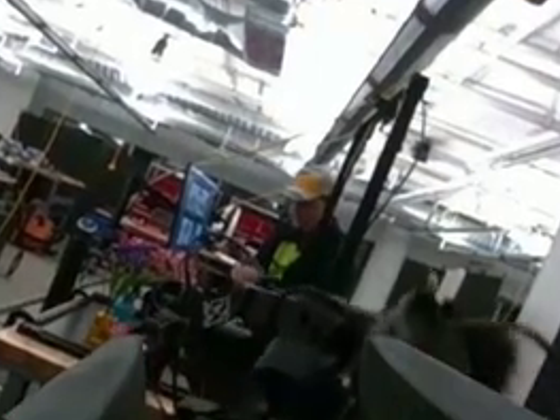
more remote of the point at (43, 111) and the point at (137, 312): the point at (43, 111)
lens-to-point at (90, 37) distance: 5.65 m
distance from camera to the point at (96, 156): 5.75 m
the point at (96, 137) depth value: 5.76 m
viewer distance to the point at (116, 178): 5.76 m
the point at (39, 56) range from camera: 5.69 m
